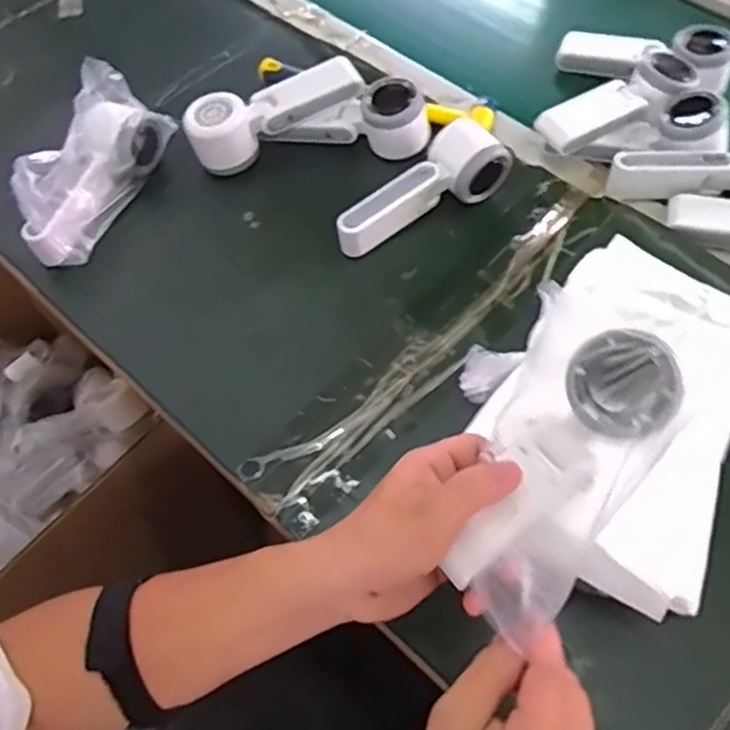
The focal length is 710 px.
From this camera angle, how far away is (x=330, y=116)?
0.680 metres

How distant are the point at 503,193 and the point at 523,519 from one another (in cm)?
37.0

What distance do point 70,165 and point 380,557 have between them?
46.0 cm

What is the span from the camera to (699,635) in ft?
1.516

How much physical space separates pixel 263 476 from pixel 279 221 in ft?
0.912

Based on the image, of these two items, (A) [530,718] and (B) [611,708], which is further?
(B) [611,708]

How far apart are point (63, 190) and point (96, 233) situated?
0.164ft

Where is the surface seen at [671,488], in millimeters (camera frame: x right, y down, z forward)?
(201, 81, 466)

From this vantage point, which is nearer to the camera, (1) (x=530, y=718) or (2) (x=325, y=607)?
(1) (x=530, y=718)

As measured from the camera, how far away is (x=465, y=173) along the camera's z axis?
62.2 centimetres

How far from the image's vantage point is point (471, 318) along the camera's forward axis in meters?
0.590

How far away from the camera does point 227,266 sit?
2.260 feet

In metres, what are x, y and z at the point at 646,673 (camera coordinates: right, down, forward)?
(0.180, 0.198, 0.456)

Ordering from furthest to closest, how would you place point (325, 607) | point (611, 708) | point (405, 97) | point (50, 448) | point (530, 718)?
point (50, 448)
point (405, 97)
point (611, 708)
point (325, 607)
point (530, 718)

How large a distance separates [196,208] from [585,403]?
455mm

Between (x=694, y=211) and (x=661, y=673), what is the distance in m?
0.386

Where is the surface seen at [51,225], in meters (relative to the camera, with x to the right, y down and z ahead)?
(-0.265, -0.118, 0.608)

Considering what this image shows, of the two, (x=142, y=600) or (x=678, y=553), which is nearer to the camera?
(x=142, y=600)

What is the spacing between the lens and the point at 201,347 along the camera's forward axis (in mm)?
704

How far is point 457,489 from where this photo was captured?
37.5 centimetres

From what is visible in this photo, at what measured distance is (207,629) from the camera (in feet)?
1.290

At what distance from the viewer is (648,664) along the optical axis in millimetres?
459

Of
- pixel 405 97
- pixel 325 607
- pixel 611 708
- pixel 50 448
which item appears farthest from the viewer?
pixel 50 448
